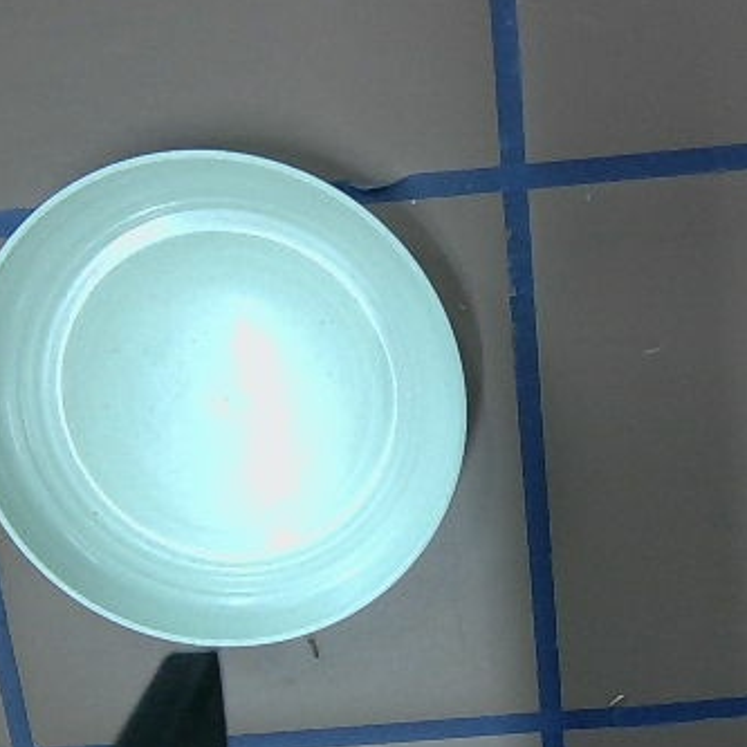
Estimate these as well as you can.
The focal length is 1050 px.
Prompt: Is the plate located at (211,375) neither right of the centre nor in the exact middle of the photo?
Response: Yes

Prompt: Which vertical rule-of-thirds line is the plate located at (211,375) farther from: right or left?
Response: Right

